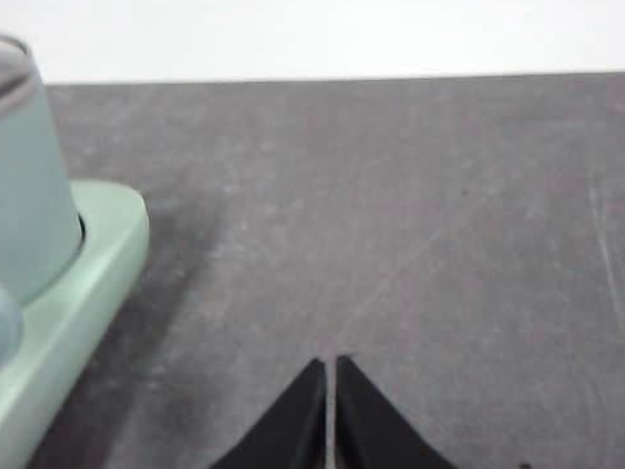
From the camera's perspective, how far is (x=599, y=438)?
251 mm

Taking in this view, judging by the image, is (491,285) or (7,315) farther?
(491,285)

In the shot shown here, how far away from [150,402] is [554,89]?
54.3 cm

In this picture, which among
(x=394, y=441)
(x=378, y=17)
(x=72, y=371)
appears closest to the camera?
(x=394, y=441)

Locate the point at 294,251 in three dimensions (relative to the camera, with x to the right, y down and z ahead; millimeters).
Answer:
(-12, 12, 387)

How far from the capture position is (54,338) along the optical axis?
0.245 meters

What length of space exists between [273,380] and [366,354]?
50 mm

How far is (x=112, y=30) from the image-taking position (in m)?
0.692

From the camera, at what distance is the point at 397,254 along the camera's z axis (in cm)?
37.8

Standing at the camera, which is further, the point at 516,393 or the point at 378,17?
the point at 378,17

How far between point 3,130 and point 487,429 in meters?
0.240

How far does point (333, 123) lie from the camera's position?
0.579 meters

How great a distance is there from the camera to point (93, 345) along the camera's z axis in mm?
280

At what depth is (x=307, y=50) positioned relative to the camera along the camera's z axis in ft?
2.238

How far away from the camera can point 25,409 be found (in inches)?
8.76

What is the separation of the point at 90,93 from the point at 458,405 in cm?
58.6

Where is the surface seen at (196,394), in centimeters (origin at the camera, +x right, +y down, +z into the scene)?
(-5.7, 7.9, 28.6)

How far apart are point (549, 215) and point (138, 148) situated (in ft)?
1.193

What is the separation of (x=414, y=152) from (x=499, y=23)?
245 mm

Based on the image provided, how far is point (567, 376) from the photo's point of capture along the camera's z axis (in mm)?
282

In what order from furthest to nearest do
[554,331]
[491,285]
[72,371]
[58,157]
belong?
[491,285] > [554,331] > [58,157] > [72,371]

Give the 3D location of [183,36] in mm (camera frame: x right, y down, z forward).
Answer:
(-150, -232, 687)

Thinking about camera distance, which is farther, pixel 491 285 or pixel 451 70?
pixel 451 70
